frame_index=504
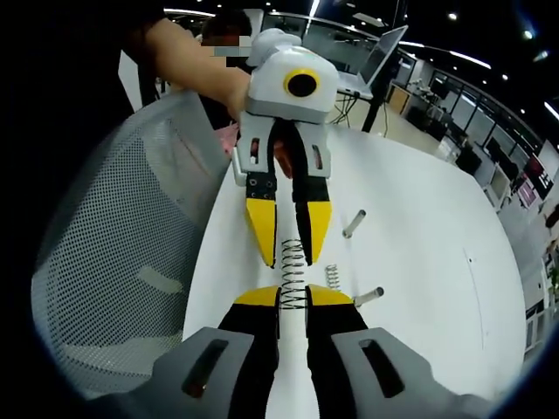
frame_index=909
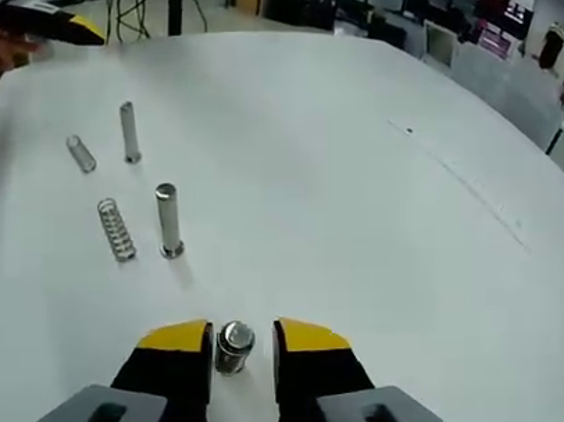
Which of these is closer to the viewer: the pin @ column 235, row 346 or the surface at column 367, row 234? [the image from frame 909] The pin @ column 235, row 346.
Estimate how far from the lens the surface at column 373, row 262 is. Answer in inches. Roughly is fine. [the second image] 9 in.
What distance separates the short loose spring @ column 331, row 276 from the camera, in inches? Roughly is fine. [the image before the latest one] 9 in.
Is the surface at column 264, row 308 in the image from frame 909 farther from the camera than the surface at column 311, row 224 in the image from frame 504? Yes.
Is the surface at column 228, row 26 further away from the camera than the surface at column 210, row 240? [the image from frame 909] Yes.
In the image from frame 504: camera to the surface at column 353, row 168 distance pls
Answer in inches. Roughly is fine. 16 in.
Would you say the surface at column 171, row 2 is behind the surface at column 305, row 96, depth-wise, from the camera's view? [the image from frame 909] Yes.
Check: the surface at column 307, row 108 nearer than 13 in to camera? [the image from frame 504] Yes.
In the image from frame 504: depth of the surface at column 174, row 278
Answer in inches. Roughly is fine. 8 in.
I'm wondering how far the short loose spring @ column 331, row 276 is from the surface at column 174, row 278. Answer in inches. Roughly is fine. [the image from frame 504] 8 in.
